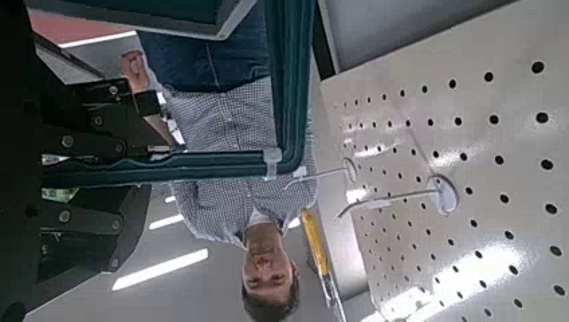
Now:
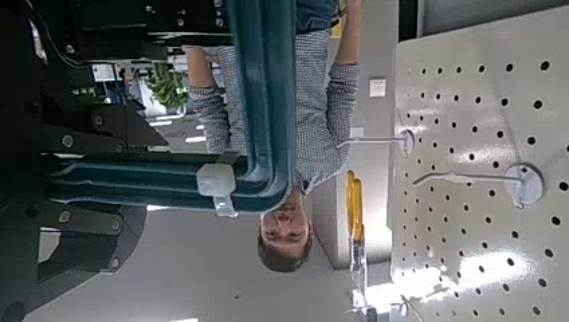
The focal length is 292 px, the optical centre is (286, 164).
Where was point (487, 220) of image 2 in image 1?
[428, 232]
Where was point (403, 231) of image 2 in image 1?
[370, 255]
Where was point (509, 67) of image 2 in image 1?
[402, 93]
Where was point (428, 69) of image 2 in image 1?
[348, 102]
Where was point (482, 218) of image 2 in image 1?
[423, 231]
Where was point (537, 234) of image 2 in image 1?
[465, 238]
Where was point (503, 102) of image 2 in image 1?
[407, 123]
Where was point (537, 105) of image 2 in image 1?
[430, 122]
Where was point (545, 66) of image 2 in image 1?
[425, 89]
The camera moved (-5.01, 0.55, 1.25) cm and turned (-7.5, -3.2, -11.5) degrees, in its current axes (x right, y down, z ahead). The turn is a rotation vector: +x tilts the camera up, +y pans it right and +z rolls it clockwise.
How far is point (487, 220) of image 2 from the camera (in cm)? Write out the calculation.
In image 1: (428, 232)
Lens distortion: small
Without the rotation = (428, 232) rotated by (7.5, 3.2, 11.5) degrees = (432, 223)
Disparity in x = 432 - 487 = -55 px
Pixels from centre = 432 - 286 = 146 px
Depth = (focal length * move right - pixels from centre * move ahead) / disparity = (292 * (-5.01) - 146 * 1.25) / (-55) = (-1462.92 - 182.5) / (-55) = -1645.42 / (-55) = 29.9 cm
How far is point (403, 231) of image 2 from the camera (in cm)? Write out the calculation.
In image 1: (370, 255)
Lens distortion: small
Without the rotation = (370, 255) rotated by (7.5, 3.2, 11.5) degrees = (369, 232)
Disparity in x = 369 - 403 = -34 px
Pixels from centre = 369 - 286 = 83 px
Depth = (focal length * move right - pixels from centre * move ahead) / disparity = (292 * (-5.01) - 83 * 1.25) / (-34) = (-1462.92 - 103.75) / (-34) = -1566.67 / (-34) = 46.1 cm
